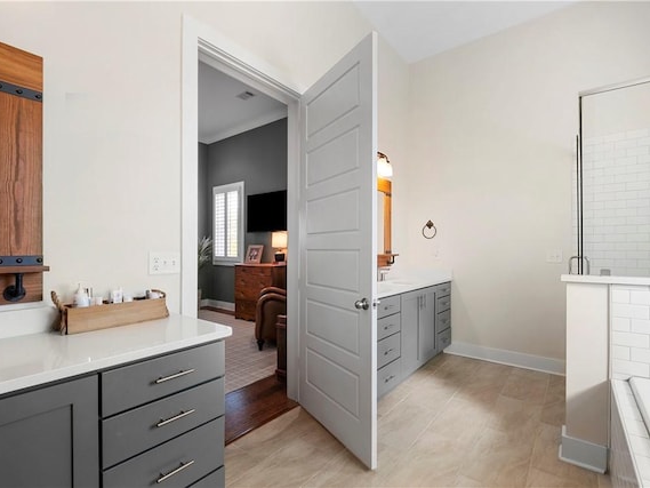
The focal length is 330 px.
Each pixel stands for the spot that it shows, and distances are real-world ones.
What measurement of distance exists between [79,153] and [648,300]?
9.02ft

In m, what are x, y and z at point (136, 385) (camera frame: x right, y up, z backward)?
(-0.58, -0.44, -1.03)

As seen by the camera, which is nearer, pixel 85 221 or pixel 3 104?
pixel 3 104

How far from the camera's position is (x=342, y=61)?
6.53ft

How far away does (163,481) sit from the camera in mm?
1094

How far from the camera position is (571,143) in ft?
10.1

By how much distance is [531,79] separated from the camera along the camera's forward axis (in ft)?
10.8

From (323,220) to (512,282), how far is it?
89.1 inches

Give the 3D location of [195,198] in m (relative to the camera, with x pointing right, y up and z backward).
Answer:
(-0.70, 0.25, -1.82)

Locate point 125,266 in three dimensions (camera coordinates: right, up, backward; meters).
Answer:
(-0.92, -0.11, -1.54)

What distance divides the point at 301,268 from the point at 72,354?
62.9 inches

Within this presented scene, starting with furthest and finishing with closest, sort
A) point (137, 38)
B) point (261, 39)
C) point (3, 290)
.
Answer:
point (261, 39)
point (137, 38)
point (3, 290)

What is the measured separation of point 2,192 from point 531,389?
354cm

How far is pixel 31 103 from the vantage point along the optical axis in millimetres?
1250

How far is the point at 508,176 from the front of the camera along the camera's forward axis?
3359 millimetres

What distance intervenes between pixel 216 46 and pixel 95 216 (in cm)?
116

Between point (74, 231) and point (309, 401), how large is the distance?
1.76 meters

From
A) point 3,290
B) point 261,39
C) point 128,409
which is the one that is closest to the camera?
point 128,409

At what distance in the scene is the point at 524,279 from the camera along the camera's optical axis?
3.26 meters

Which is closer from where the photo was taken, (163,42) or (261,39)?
(163,42)

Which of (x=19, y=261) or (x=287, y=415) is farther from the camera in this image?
(x=287, y=415)

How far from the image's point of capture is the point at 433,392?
106 inches

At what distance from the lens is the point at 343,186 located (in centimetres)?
198
